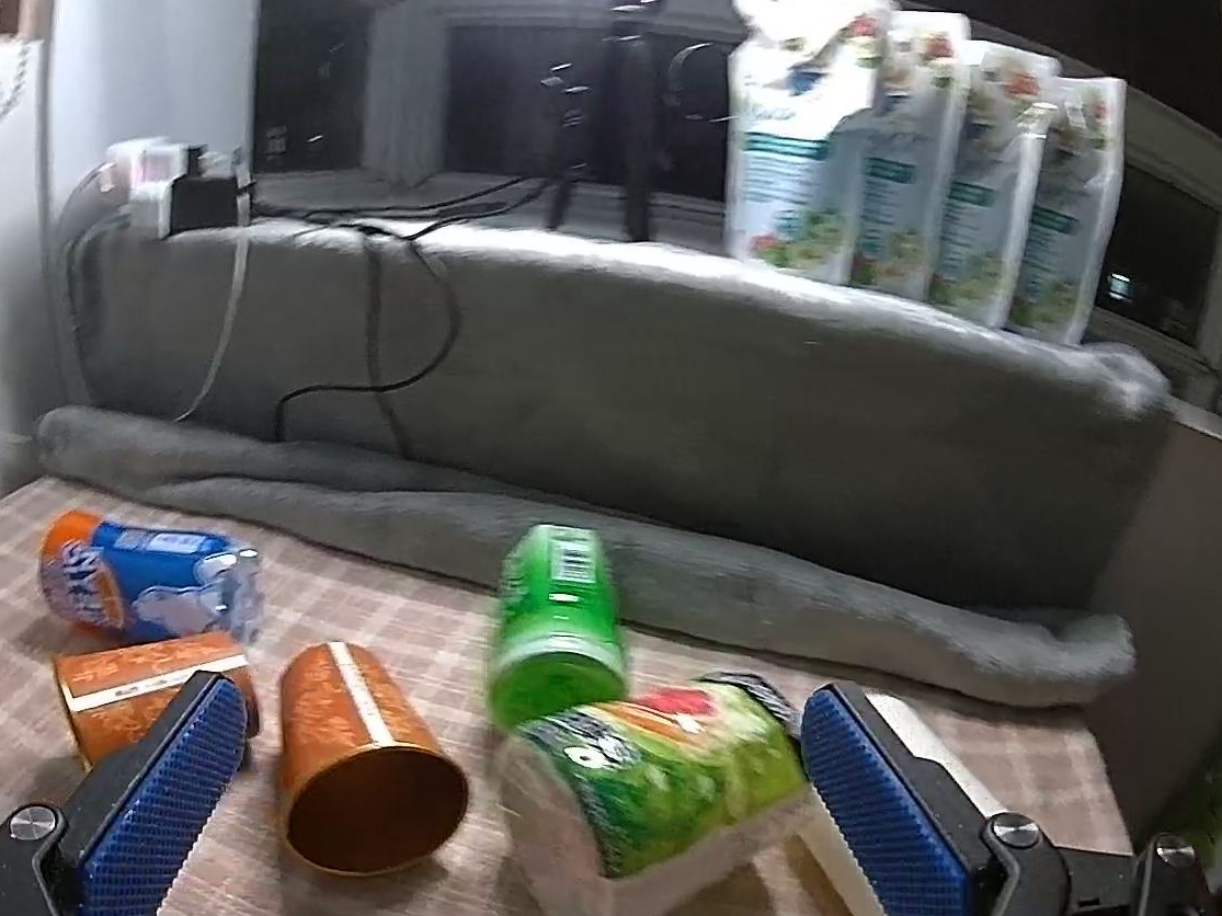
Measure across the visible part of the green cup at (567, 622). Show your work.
Actual span ≈ 5.8 cm
Edges: (492, 633), (617, 615)
Apparent span = √((617 - 492)² + (633 - 615)²) = 126 px
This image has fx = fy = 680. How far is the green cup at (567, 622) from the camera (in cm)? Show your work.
Depth = focal length × actual span / apparent span = 680 × 5.8 / 126 = 31.3 cm
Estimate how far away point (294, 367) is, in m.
0.445
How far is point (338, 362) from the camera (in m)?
0.432
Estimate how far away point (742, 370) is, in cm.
35.8
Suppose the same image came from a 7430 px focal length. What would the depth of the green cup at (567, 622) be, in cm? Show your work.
Depth = focal length × actual span / apparent span = 7430 × 5.8 / 126 = 342.0 cm
